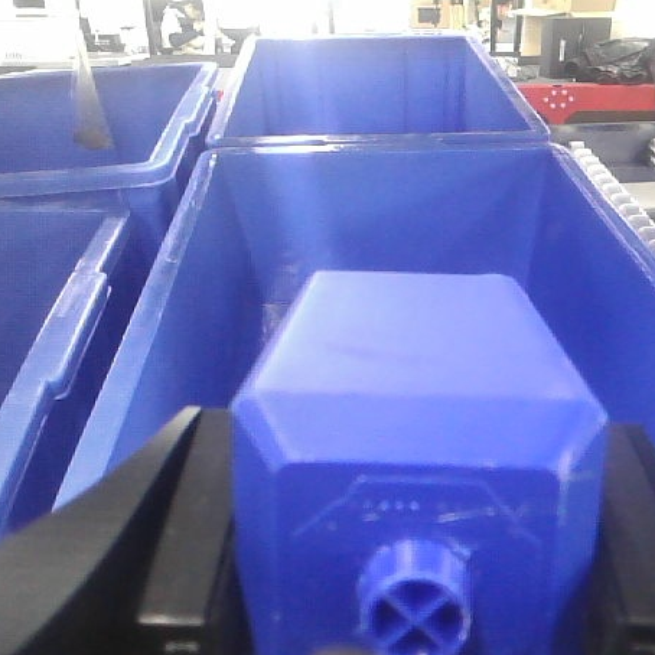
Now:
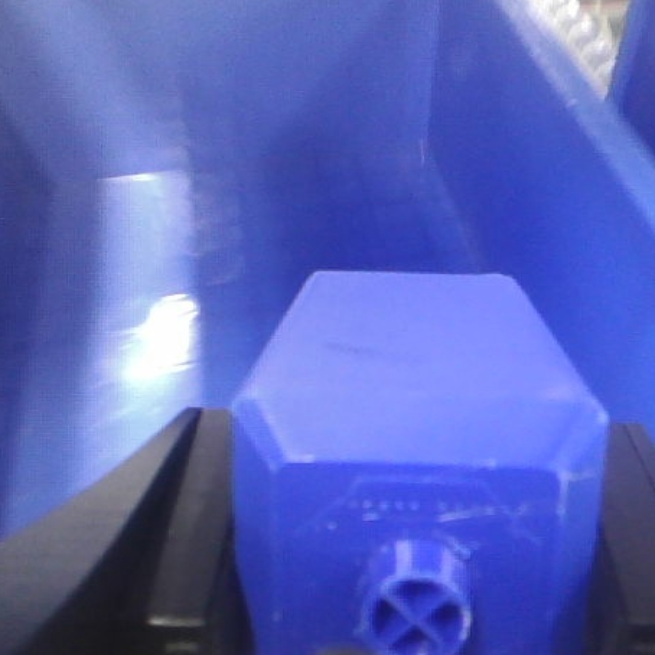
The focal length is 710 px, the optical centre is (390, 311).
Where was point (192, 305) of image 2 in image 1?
hidden
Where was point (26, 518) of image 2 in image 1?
hidden
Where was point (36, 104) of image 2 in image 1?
[269, 241]
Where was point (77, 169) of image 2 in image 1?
[281, 288]
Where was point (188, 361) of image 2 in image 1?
hidden
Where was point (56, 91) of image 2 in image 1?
[283, 234]
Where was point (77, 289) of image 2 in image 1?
hidden
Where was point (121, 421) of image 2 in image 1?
hidden
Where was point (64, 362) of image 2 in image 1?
hidden
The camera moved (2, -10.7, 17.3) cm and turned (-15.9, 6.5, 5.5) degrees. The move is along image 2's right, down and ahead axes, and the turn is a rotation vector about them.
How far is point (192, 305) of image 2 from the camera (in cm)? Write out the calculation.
Match in image 1: hidden, so can't triangulate
Estimated depth ≈ 45.7 cm
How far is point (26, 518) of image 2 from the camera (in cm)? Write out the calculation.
Match in image 1: hidden, so can't triangulate
Estimated depth ≈ 36.6 cm
